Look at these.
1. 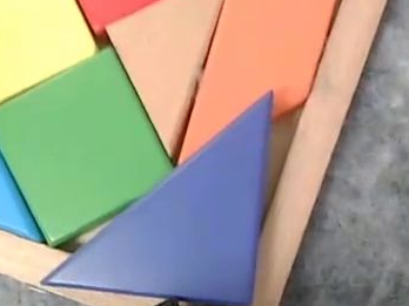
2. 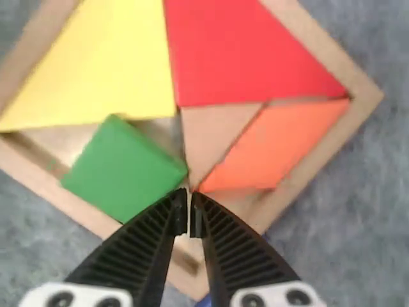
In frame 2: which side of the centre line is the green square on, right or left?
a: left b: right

a: left

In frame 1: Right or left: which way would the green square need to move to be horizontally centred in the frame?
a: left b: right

b: right

